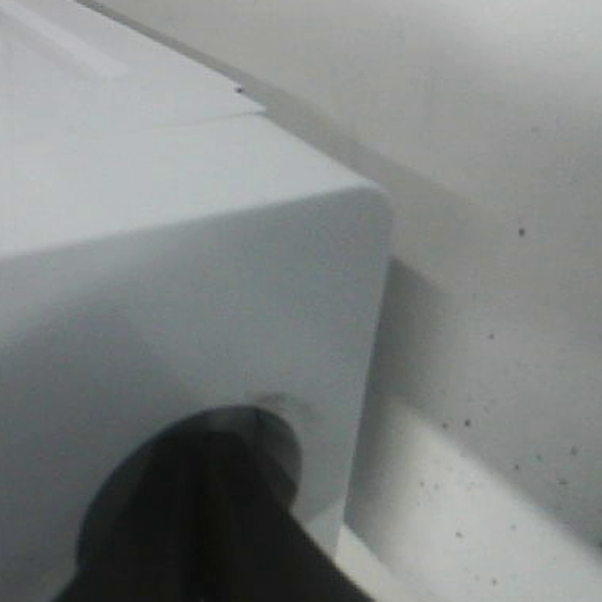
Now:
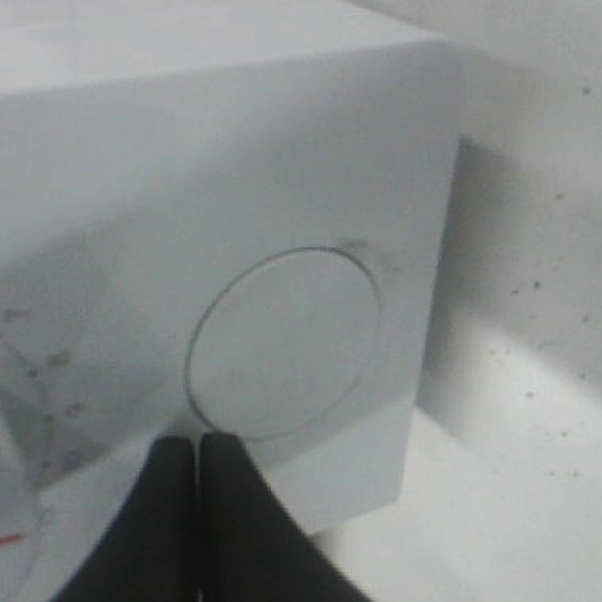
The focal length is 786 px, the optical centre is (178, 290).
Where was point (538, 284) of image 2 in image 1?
[468, 422]
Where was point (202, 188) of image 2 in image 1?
[93, 361]
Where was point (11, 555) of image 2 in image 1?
out of view
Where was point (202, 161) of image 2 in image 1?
[92, 334]
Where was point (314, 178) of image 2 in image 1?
[223, 338]
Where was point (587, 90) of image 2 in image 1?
[519, 232]
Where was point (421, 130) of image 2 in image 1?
[342, 278]
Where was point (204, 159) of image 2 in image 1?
[94, 332]
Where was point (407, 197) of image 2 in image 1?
[328, 346]
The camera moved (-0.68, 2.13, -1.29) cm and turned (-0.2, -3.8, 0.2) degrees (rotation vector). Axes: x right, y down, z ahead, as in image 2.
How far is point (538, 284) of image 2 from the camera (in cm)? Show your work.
Match in image 1: (468, 422)
Lens distortion: small
With the camera's turn undone = (468, 422) rotated by (0.2, 3.8, -0.2) degrees = (529, 422)
Disparity in y = 422 - 284 = 138 px
Pixels from centre = 422 - 290 = 132 px
Depth = (focal length * move down - pixels from centre * move ahead) / disparity = (786 * 2.13 - 132 * (-1.29)) / 138 = (1674.18 - (-170.28)) / 138 = 1844.46 / 138 = 13.4 cm
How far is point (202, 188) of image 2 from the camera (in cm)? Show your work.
Match in image 1: (93, 361)
Lens distortion: small
With the camera's turn undone = (93, 361) rotated by (0.2, 3.8, -0.2) degrees = (146, 358)
Disparity in y = 358 - 188 = 170 px
Pixels from centre = 358 - 290 = 68 px
Depth = (focal length * move down - pixels from centre * move ahead) / disparity = (786 * 2.13 - 68 * (-1.29)) / 170 = (1674.18 - (-87.72)) / 170 = 1761.9 / 170 = 10.4 cm
